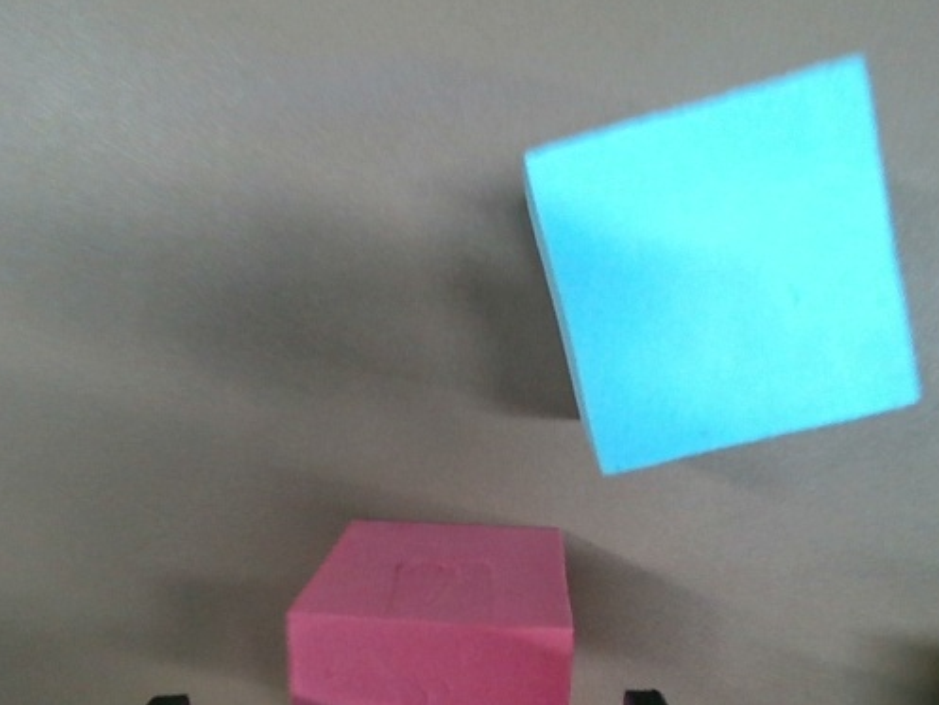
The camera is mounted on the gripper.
is the light blue block at 715,235 left or right of the pink block at 429,632 in this picture?
=> Right.
Answer down or up: on screen, which way is the light blue block at 715,235 from the pink block at 429,632?
=> Up.
